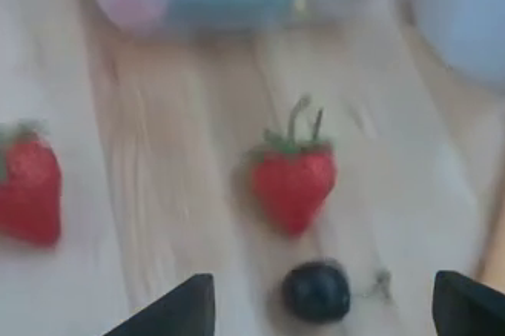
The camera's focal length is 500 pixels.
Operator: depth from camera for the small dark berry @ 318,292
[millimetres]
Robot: 175 millimetres
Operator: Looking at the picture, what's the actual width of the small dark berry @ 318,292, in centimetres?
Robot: 2.5 centimetres
